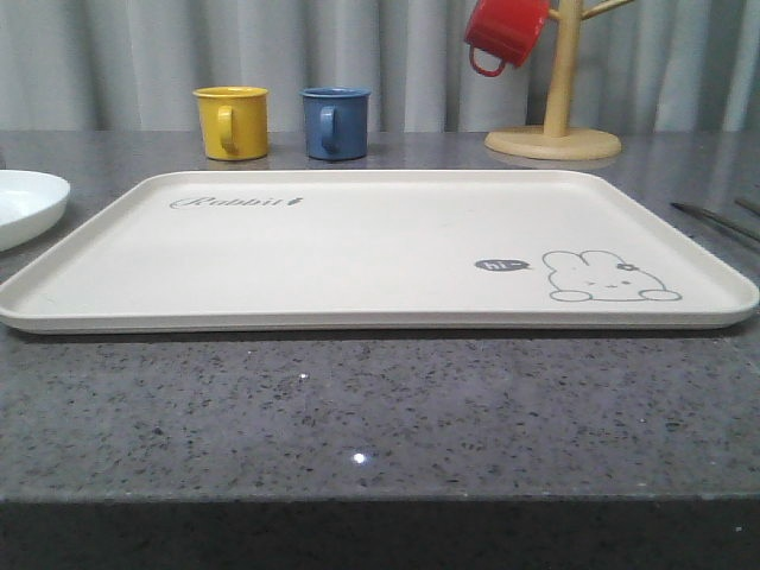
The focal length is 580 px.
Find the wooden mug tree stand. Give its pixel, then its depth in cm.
(556, 139), 66.7 cm
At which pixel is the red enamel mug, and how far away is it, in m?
(512, 31), 0.609 m
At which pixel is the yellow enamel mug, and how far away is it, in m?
(235, 119), 0.590 m
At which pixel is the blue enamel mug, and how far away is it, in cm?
(336, 118), 59.3 cm
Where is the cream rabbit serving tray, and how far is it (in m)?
(647, 267), 0.347 m
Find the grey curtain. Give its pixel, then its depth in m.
(647, 65), 0.811 m
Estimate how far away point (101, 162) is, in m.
0.810
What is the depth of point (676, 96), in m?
0.757
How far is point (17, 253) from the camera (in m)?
0.373
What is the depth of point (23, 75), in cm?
74.6
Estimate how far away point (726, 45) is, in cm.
79.2
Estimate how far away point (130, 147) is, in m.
0.852
